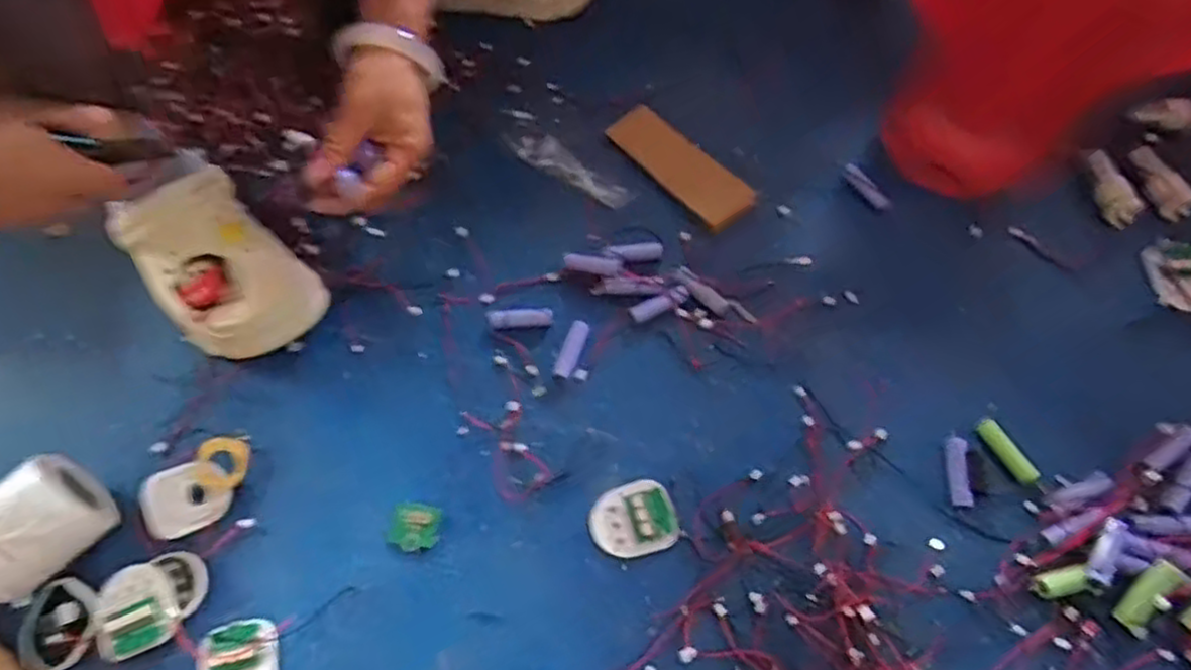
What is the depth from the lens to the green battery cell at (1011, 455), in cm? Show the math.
Edge pixels: (980, 420), (1035, 484)
Actual size across the line of sight ≈ 6.2 cm
Size in the image = √((1035 - 980)² + (484 - 420)²) = 84 px
Focal length ≈ 730 px
Distance = focal length · actual size / size in the image = 730 · 6.2 / 84 = 53.9 cm
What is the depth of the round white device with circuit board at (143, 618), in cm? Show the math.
Edge pixels: (137, 564), (137, 655)
Actual size across the line of sight ≈ 6.3 cm
Size in the image = 655 - 564 = 91 px
Distance = focal length · actual size / size in the image = 730 · 6.3 / 91 = 50.5 cm
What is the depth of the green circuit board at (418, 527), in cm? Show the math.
Edge pixels: (387, 530), (439, 530)
Actual size across the line of sight ≈ 3.8 cm
Size in the image = 439 - 387 = 52 px
Distance = focal length · actual size / size in the image = 730 · 3.8 / 52 = 53.3 cm
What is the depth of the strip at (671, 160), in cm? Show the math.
Edge pixels: (624, 115), (740, 216)
Actual size across the line of sight ≈ 13.7 cm
Size in the image = √((740 - 624)² + (216 - 115)²) = 154 px
Distance = focal length · actual size / size in the image = 730 · 13.7 / 154 = 64.9 cm
